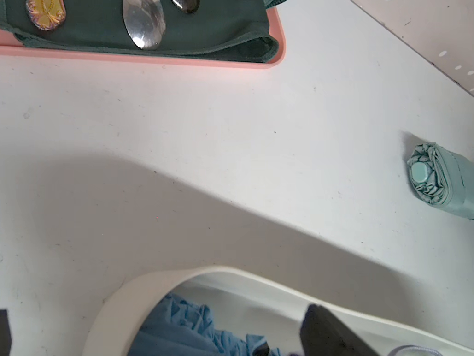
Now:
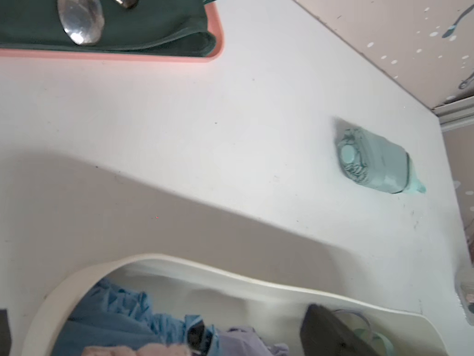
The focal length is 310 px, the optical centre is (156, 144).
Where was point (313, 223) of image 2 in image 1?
[379, 246]
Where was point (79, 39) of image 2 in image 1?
[141, 43]
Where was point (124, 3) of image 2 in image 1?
[184, 8]
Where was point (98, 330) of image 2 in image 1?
[163, 342]
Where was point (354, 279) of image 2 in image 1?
[427, 311]
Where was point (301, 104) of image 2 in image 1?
[365, 116]
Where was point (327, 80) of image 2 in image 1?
[394, 91]
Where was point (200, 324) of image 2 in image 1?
[264, 346]
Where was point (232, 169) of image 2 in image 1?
[292, 182]
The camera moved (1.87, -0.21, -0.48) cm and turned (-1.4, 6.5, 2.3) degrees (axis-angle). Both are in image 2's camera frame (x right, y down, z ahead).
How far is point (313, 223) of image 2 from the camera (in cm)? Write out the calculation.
In image 1: (379, 246)
Lens distortion: small, but non-square pixels can throw off triangulation
Depth ≈ 34.4 cm
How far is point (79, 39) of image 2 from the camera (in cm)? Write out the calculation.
In image 1: (141, 43)
Lens distortion: small, but non-square pixels can throw off triangulation
Depth ≈ 24.2 cm
